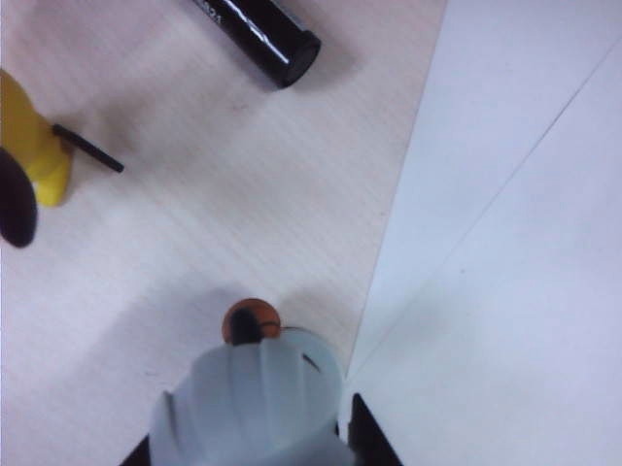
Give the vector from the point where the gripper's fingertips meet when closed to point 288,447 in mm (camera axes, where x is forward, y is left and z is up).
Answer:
(-19, -4, 0)

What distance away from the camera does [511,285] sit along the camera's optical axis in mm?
137

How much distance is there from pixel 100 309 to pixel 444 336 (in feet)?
0.343

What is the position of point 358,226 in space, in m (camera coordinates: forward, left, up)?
(0.136, -0.013, 0.002)

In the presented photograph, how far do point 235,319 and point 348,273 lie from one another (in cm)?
3.9

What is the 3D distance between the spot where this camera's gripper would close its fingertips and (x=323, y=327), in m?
0.041

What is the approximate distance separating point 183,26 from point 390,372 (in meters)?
0.124

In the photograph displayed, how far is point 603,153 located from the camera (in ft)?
0.456

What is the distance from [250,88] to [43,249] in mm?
79

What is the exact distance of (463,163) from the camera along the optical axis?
13.8cm

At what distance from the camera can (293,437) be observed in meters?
0.078

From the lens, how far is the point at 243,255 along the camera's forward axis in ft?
0.444

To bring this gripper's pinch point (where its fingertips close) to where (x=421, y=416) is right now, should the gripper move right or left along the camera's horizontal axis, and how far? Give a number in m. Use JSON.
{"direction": "right", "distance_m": 0.041}

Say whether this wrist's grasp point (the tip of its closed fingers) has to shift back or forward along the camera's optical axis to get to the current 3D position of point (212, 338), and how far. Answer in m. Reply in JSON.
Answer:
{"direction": "forward", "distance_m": 0.038}

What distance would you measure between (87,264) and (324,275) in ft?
0.234

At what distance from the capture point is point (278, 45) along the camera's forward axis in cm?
12.2

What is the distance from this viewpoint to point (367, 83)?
13.8 centimetres

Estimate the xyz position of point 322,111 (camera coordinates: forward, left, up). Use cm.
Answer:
(13.8, -0.2, 3.8)

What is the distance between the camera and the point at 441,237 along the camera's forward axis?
0.137m

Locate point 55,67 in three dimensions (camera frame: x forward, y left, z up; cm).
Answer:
(13.6, 8.0, 5.0)

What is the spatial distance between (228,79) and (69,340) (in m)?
0.093

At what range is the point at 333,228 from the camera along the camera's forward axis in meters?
0.136
